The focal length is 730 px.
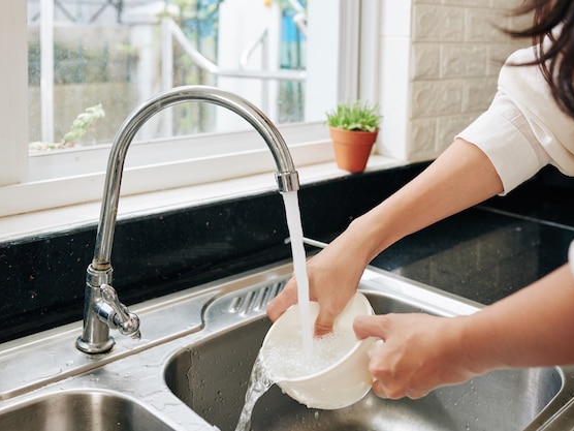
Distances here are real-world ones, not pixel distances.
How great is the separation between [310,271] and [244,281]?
31 centimetres

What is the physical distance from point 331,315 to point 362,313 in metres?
0.04

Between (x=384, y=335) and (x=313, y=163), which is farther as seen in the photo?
(x=313, y=163)

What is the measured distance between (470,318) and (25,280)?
0.67m

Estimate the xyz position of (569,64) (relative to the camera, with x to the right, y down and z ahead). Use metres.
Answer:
(0.27, -0.14, 0.71)

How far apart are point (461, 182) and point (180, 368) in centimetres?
50

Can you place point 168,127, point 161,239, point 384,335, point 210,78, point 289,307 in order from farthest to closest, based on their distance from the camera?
point 210,78
point 168,127
point 161,239
point 289,307
point 384,335

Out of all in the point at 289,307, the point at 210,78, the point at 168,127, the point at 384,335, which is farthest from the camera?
the point at 210,78

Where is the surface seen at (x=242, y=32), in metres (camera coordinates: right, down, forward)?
(-0.14, -0.56, 2.24)

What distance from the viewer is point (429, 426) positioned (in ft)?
3.95

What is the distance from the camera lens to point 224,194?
4.42 ft

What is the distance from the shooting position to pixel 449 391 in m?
1.20

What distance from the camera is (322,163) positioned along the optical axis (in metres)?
1.67

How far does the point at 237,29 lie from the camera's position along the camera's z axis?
2230mm

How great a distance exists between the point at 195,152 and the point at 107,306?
0.56m

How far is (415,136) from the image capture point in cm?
170

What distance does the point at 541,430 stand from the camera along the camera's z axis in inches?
35.6

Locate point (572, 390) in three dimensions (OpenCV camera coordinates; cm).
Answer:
(39, 24, 102)

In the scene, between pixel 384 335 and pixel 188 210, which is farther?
pixel 188 210

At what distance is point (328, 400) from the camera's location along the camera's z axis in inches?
34.6

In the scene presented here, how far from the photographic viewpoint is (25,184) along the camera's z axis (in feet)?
3.89

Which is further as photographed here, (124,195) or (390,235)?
(124,195)

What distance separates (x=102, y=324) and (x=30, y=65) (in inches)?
20.8
